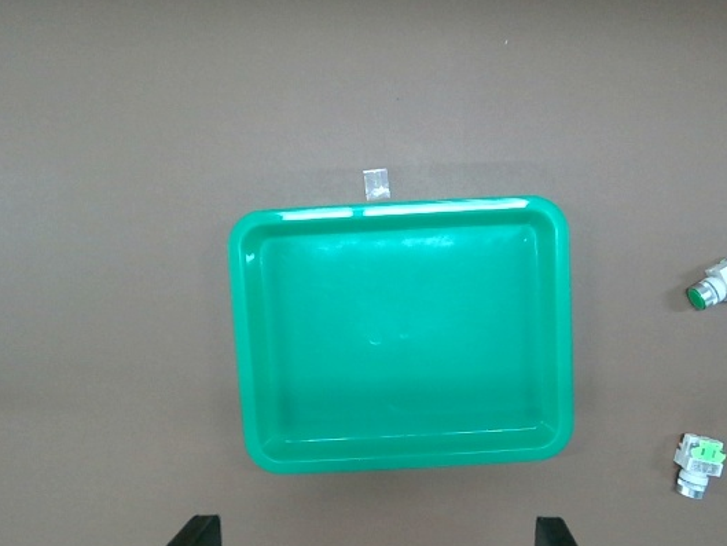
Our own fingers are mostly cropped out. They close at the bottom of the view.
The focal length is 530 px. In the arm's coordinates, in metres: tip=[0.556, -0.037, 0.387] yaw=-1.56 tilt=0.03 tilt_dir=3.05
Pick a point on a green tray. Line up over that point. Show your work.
Green tray: at (404, 328)
Where the gripper would land: (405, 342)
Gap right in the picture: about -0.001 m
Gap up in the picture: about 0.015 m
Picture right, in the arm's axes = (cos(yaw), sin(yaw)) = (cos(-1.56), sin(-1.56)) = (0.011, -1.000)
Picture up, in the arm's axes = (-sin(yaw), cos(yaw)) = (1.000, 0.011)
Move = gap right * picture right + gap up * picture up = -0.001 * (0.011, -1.000) + 0.015 * (1.000, 0.011) = (0.015, 0.001) m
New position = tip + move = (0.556, -0.037) + (0.015, 0.001) = (0.571, -0.036) m
Distance to move = sqrt(0.015^2 + 0.001^2) = 0.015 m
Lined up before the move (within 0.02 m)? 0.015 < 0.02, so yes
